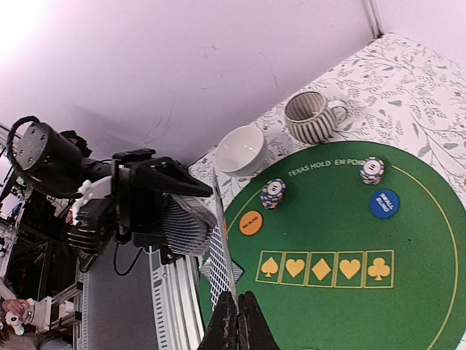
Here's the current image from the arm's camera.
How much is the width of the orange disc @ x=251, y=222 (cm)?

5.0 cm

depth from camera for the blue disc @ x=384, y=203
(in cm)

The depth is 33.8 cm.

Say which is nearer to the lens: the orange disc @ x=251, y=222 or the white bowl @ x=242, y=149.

The orange disc is nearer the lens.

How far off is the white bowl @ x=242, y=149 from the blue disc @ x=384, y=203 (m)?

It's about 0.317 m.

